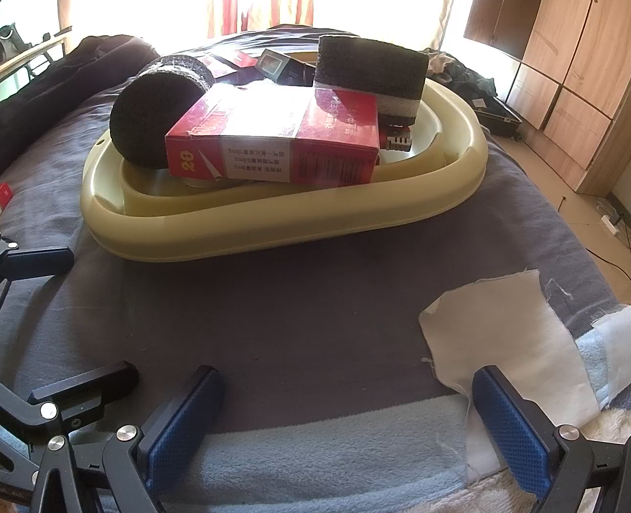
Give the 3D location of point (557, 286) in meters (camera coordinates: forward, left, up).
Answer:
(0.107, -0.112, -0.011)

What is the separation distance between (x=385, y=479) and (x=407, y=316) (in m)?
0.058

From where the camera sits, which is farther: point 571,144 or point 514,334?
point 571,144

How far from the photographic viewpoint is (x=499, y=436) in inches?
2.52

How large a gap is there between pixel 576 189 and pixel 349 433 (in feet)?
5.457

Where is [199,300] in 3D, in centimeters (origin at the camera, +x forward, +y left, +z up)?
(11.1, 4.5, -1.6)

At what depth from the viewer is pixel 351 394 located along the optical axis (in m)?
0.085

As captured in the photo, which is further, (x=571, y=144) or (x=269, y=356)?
(x=571, y=144)

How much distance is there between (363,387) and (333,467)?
27 mm

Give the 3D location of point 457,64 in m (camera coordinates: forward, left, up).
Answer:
(1.321, -0.759, 1.115)

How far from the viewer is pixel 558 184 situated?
1.101 meters

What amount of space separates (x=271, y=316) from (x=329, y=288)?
0.081 feet

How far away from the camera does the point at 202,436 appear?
0.073 metres

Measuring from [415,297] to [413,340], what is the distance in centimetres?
1.8

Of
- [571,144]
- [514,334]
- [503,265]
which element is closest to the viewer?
[514,334]

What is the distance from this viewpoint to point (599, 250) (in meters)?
0.824

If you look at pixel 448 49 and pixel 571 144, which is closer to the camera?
pixel 571 144

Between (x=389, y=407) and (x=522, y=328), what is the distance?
0.205ft

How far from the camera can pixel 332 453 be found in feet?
0.232

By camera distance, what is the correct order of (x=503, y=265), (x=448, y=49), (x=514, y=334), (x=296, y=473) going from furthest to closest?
(x=448, y=49) → (x=503, y=265) → (x=514, y=334) → (x=296, y=473)

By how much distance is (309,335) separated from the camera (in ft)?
0.331

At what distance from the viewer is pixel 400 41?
58.10 inches

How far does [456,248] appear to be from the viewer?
0.127 metres
